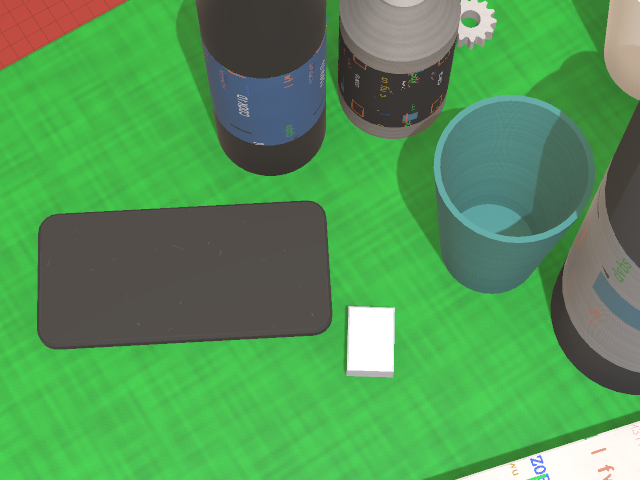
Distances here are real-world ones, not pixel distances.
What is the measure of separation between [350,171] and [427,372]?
0.390 feet

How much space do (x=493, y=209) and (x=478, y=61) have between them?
91mm

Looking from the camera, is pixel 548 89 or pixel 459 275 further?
pixel 548 89

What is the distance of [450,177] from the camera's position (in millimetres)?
710

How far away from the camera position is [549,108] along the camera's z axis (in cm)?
67.2

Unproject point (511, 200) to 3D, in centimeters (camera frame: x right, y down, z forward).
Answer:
(10.1, -2.1, 75.5)

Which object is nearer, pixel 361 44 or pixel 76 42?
pixel 361 44

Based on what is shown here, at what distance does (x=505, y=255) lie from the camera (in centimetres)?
67.2

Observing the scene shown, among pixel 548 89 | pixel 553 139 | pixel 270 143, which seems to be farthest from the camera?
pixel 548 89

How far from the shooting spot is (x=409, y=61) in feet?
2.292

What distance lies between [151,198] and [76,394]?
113 mm

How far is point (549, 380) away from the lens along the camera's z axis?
0.734 metres

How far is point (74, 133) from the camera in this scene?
2.573 ft

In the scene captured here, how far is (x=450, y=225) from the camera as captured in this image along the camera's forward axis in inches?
26.56

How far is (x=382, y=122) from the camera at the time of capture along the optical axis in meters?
0.764

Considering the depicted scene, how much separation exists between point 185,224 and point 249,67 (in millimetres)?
127

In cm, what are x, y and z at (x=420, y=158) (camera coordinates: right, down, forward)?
(5.5, -4.4, 77.8)
